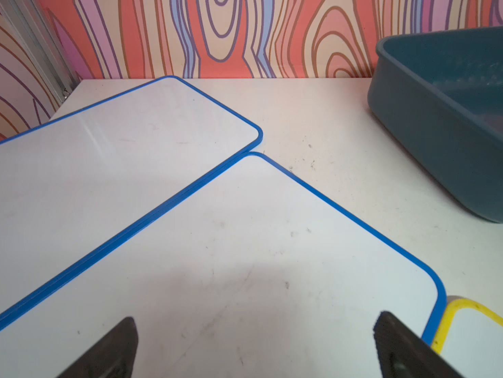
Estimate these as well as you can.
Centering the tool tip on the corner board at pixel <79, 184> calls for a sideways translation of 16.6 cm left.
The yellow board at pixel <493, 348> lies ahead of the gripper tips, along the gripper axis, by 3.0 cm.
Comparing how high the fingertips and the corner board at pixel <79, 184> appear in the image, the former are lower.
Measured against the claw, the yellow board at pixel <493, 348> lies right.
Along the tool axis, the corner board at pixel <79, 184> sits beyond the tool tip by 14.7 cm.
